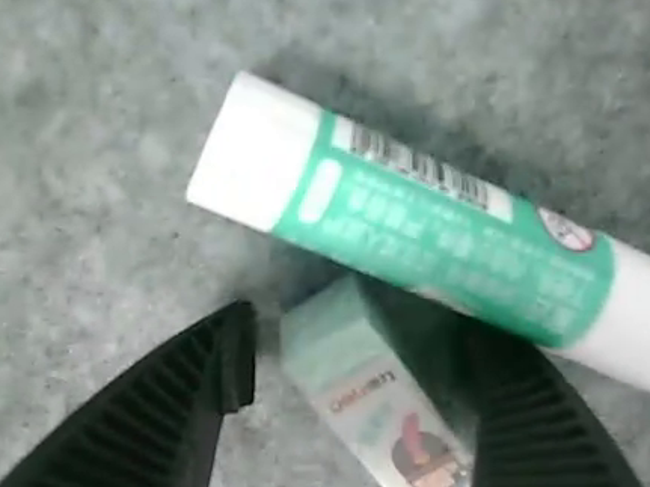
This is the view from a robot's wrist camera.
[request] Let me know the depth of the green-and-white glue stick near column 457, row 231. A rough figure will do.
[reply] 4 in.
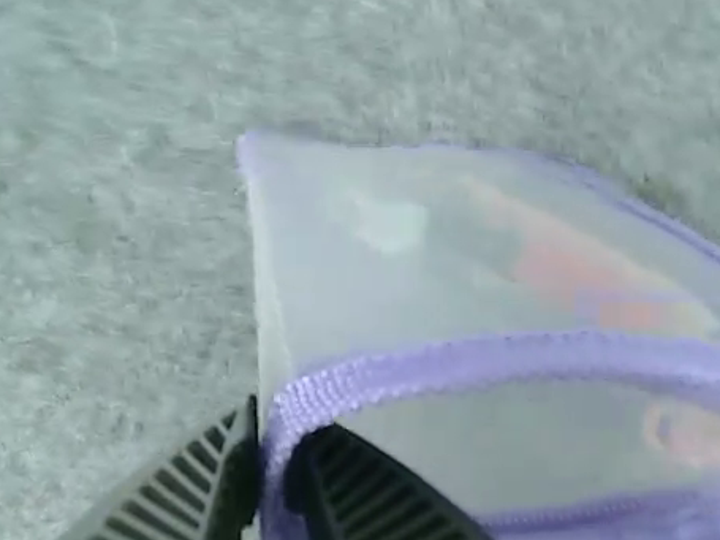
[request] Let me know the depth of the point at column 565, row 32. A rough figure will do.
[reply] 13 in.
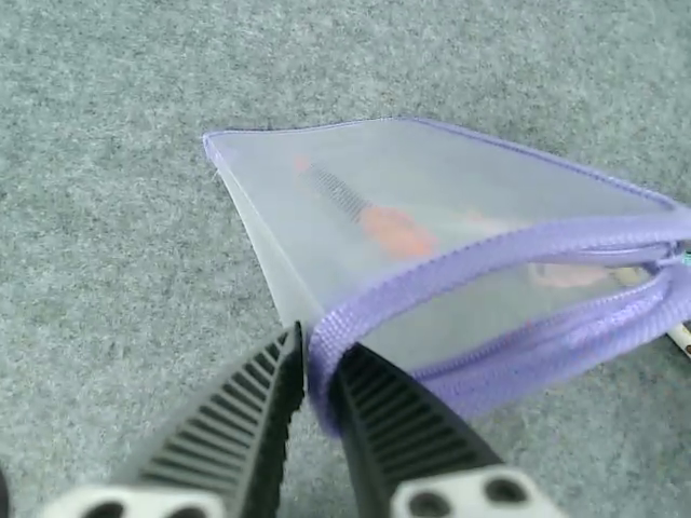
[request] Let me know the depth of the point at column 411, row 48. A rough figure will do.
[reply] 12 in.
